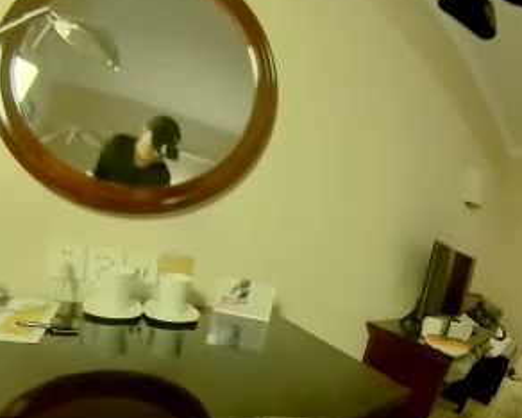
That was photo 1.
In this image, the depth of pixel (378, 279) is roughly 124.7 cm.
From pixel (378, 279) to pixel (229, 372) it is 105.1 cm.
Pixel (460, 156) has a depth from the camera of 179.9 cm.
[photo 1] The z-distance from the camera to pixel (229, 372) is 41.7 cm.
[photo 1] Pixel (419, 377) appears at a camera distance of 92.7 cm.
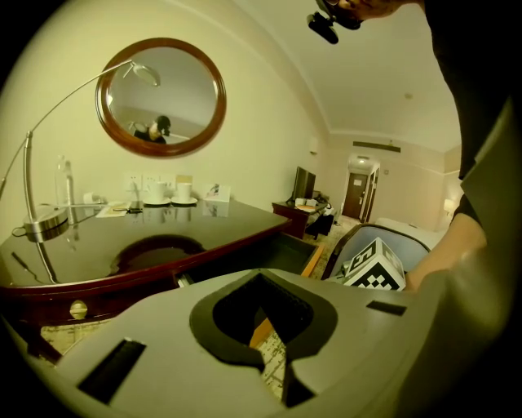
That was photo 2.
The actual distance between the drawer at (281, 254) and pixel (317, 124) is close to 284.8 cm.
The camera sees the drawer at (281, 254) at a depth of 46.3 cm.
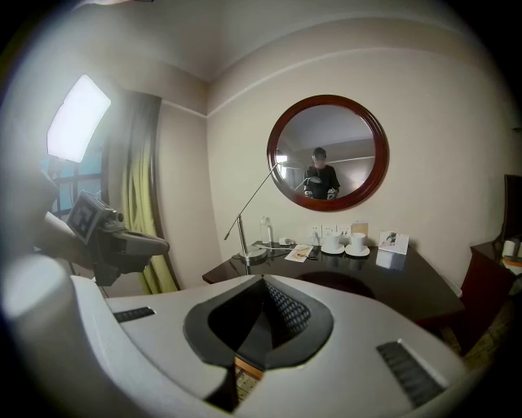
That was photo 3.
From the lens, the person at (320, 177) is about 72.5 cm away.
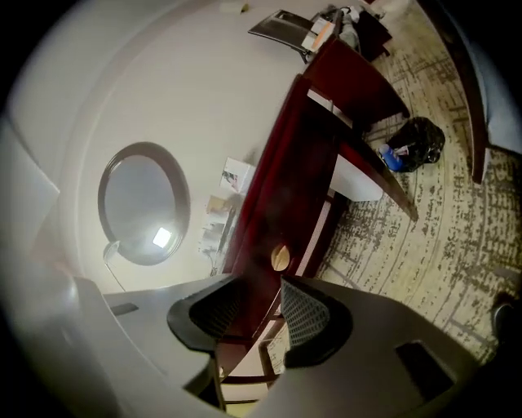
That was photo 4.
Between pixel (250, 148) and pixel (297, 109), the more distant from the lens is pixel (250, 148).
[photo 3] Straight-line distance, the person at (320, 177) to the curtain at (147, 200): 129.7 cm.
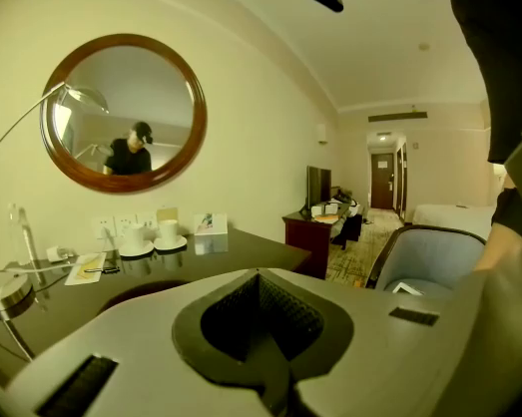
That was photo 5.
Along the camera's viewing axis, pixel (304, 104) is 163.7 cm out.
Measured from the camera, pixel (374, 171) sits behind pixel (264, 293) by 406.9 cm.
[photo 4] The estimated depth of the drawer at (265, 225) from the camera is 15.8 cm.
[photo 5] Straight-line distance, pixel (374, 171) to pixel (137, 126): 567.0 cm.
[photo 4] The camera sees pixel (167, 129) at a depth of 56.1 cm.
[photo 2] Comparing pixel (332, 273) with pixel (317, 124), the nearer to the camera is pixel (332, 273).
